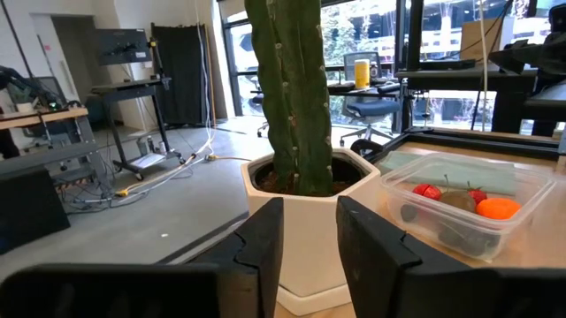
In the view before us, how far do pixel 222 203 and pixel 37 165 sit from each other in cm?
132.7

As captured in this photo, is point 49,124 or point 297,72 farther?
point 49,124

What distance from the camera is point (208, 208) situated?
209.4 cm

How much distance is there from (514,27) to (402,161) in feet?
3.07

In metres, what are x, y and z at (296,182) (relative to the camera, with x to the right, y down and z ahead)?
(0.011, 0.020, 0.286)

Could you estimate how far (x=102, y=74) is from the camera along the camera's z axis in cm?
408.3

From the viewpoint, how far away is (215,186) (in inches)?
95.65

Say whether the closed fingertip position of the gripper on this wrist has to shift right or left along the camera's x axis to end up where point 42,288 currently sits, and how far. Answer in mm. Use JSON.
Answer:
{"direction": "left", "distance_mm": 41}

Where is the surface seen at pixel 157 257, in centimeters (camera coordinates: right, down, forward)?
(-72.5, 54.3, 161.7)

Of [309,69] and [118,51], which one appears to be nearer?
[309,69]

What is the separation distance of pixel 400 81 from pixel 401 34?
7.606 ft

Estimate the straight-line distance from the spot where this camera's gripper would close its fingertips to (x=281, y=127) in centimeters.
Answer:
16.6

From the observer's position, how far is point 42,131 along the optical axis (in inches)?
91.30

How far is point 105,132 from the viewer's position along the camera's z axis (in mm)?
3777

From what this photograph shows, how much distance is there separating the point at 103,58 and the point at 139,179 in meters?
1.09

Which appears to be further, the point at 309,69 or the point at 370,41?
the point at 370,41

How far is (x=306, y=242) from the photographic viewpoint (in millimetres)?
269

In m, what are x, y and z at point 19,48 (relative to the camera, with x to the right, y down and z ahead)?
(-3.198, -1.373, 3.418)

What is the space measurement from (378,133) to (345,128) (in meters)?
0.44

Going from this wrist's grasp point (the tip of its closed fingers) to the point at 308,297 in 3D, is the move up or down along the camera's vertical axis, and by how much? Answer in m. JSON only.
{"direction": "down", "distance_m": 0.121}

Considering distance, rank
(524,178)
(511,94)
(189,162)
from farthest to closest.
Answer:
(189,162)
(511,94)
(524,178)

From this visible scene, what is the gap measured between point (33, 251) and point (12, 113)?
3.732ft

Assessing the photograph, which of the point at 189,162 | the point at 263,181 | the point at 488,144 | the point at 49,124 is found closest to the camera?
the point at 263,181

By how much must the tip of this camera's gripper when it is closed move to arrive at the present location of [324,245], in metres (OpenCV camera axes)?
(0.026, 0.059, 0.161)

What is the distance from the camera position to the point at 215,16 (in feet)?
12.69

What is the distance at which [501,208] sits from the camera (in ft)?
1.22

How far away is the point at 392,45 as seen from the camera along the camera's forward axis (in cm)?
317.1
